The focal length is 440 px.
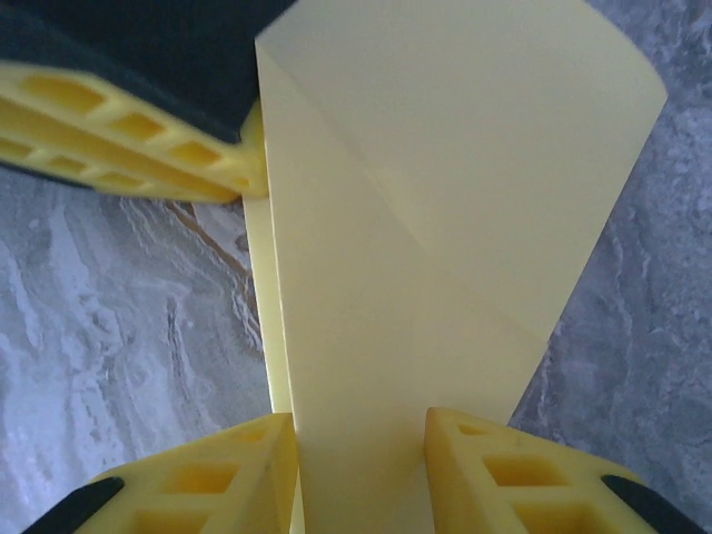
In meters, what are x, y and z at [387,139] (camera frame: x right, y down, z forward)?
(0.008, -0.035, 0.118)

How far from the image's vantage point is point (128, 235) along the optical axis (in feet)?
0.39

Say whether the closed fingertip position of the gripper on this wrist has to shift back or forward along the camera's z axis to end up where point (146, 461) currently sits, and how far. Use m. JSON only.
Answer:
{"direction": "back", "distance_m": 0.023}

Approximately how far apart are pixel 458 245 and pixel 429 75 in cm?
5.1

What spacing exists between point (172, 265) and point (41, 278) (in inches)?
1.33

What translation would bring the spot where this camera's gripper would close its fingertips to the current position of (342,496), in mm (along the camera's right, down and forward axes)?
(-4, 15, 1)

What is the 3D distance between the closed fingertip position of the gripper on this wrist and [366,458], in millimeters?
9

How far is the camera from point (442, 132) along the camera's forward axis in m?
0.12

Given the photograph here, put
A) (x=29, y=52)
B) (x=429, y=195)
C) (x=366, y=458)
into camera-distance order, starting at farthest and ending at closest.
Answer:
(x=429, y=195)
(x=366, y=458)
(x=29, y=52)

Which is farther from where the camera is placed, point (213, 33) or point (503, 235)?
point (503, 235)

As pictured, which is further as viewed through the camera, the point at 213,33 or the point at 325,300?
the point at 325,300

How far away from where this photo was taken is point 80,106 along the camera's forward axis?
0.07 meters

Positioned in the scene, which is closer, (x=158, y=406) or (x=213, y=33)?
(x=213, y=33)

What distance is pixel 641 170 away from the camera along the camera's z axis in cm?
13.3

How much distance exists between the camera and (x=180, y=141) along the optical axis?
0.08 meters

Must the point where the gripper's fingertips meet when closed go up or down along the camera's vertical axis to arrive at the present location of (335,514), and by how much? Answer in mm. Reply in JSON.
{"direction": "down", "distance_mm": 18}

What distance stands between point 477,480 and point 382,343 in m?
0.05

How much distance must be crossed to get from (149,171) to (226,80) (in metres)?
0.04

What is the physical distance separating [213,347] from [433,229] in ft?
0.21

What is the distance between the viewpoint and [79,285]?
11.3cm

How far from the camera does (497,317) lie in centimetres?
11.4

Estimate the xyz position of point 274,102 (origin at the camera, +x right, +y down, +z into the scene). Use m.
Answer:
(-0.018, -0.036, 0.095)

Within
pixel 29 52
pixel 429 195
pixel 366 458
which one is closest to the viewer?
pixel 29 52

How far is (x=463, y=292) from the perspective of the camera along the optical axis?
114 millimetres

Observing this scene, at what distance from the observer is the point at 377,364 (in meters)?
0.10

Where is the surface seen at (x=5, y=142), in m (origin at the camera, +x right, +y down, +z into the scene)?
(-0.071, -0.025, 0.087)

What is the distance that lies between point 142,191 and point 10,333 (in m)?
0.05
